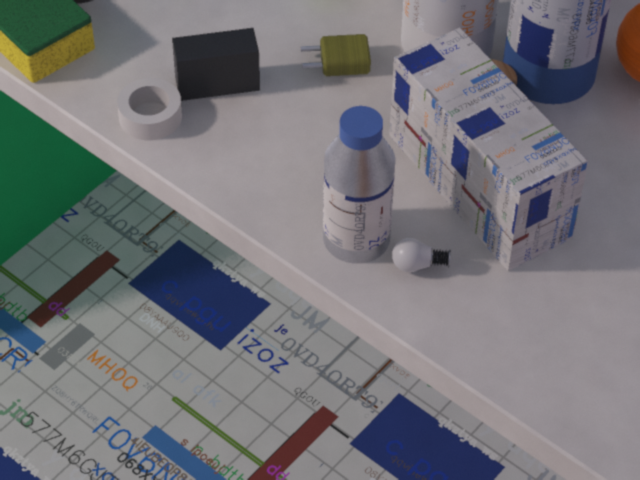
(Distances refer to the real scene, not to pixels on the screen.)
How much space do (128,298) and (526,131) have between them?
1199 mm

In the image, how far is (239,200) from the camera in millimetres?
1275

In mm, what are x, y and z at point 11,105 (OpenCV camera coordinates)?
(-399, -174, 2172)

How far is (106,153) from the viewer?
132.4 cm

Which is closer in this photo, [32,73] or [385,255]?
[385,255]

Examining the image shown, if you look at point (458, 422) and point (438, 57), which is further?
point (458, 422)

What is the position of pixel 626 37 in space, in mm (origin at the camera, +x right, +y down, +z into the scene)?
(241, -159, 1320)

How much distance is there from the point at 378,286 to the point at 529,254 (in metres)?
0.114

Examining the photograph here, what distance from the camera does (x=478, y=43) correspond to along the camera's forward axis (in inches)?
52.86

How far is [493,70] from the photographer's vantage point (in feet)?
4.067

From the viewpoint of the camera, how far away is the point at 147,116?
1.302 m

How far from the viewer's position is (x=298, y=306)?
2.311 m

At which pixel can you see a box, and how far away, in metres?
[486, 148], 1.192 metres

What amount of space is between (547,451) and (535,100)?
0.319 meters

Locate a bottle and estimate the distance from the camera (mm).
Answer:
[358,188], 1171 mm

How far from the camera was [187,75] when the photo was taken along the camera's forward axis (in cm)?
131.6

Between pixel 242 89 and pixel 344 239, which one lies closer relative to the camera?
pixel 344 239

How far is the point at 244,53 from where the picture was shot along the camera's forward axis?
130.9 cm

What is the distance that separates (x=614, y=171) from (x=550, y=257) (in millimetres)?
102
